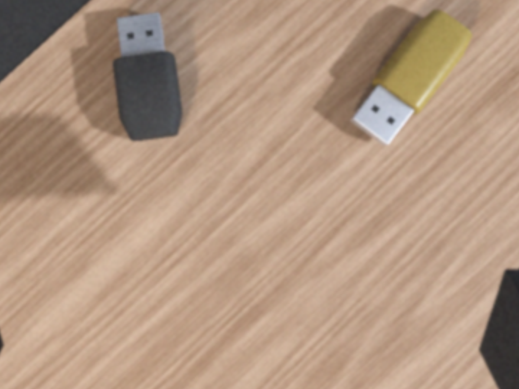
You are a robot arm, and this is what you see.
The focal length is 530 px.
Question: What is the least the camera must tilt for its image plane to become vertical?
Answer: 87 degrees.

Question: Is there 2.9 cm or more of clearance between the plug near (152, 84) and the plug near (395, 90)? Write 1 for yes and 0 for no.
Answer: 1

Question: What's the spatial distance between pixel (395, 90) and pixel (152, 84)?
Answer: 6.6 cm.

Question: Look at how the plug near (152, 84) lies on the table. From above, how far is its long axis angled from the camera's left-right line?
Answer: 82 degrees.

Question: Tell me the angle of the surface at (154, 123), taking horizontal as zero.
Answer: 11 degrees.

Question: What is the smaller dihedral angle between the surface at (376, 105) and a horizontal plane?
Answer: 1 degree.

